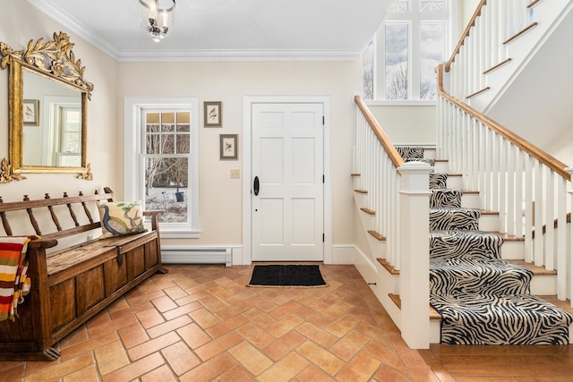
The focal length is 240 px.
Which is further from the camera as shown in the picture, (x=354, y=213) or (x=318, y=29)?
(x=354, y=213)

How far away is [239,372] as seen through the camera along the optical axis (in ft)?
4.33

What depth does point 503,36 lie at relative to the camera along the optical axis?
7.88 feet

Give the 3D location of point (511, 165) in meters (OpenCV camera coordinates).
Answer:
(1.95, -0.22, 2.04)

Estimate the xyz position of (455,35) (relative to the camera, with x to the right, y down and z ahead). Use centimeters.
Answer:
(252, -233, 352)

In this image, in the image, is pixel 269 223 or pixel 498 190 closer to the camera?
pixel 498 190

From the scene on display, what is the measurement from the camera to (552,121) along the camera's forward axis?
2621 millimetres

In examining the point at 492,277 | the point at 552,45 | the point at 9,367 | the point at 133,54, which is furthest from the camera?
the point at 133,54

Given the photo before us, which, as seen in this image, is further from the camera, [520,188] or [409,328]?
[520,188]

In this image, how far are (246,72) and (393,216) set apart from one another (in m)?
2.43

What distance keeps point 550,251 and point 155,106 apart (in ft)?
13.7

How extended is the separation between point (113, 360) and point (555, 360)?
2609mm

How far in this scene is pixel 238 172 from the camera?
2.97m

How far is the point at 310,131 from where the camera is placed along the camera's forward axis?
296 centimetres

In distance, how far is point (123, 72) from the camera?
116 inches

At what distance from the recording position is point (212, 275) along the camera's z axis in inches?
103

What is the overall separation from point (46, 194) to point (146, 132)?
1.34 meters

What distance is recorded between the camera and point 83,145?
246cm

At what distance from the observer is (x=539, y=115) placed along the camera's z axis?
2574mm

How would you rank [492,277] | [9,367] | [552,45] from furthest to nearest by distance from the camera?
[552,45], [492,277], [9,367]

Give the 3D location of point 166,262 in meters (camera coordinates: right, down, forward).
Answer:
(-1.47, 0.88, 2.90)

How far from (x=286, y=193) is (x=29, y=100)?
248 centimetres

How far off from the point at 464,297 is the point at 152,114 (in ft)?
12.4
